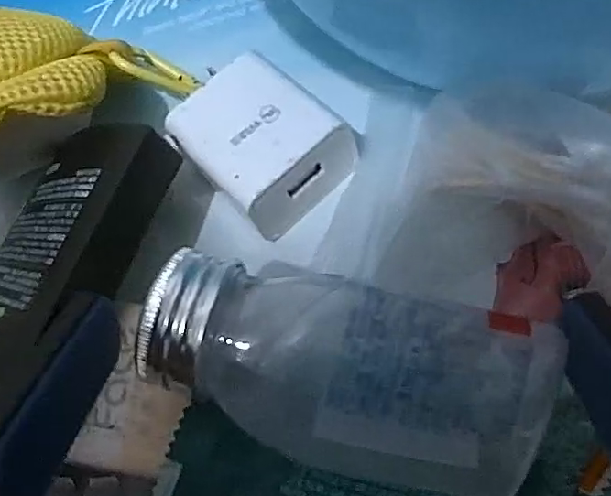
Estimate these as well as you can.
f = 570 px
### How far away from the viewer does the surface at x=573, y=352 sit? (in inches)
about 3.8 in

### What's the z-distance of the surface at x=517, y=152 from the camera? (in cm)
about 11.7 cm

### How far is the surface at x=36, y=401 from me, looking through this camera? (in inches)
about 3.1 in

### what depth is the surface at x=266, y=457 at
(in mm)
about 119 mm

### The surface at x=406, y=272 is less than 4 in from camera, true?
nope

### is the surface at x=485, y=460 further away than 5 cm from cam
yep

